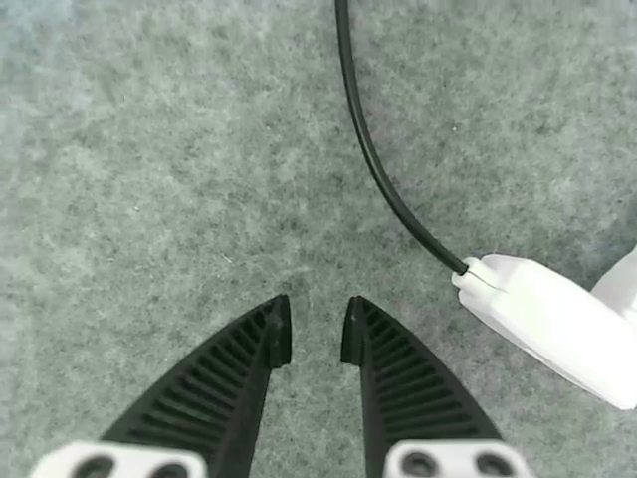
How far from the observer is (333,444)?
0.479 ft

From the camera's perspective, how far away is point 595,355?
4.76 inches

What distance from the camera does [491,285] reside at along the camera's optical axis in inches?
4.93

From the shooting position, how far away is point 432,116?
0.144 metres

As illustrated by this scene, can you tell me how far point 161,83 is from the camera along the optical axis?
0.136 meters

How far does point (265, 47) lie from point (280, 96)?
1.5cm

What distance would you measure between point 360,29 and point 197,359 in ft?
0.356

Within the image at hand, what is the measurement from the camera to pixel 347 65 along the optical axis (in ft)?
0.447

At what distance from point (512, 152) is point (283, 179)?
75 millimetres

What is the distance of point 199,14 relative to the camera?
137 millimetres

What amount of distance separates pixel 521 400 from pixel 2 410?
0.541 ft

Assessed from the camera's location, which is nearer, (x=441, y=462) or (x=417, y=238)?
(x=441, y=462)

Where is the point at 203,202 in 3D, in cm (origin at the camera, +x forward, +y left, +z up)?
(13.9, 3.9, 1.1)

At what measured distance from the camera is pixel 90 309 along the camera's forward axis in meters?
0.138

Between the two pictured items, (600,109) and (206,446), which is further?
(600,109)

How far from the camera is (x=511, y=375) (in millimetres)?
150

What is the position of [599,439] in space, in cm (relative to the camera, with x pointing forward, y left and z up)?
(15.3, -9.2, -6.8)

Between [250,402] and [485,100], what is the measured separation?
0.116m

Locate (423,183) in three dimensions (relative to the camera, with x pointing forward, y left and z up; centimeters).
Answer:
(14.5, -3.1, 1.8)

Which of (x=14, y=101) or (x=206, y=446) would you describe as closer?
(x=206, y=446)

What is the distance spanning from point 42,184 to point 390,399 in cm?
11.8
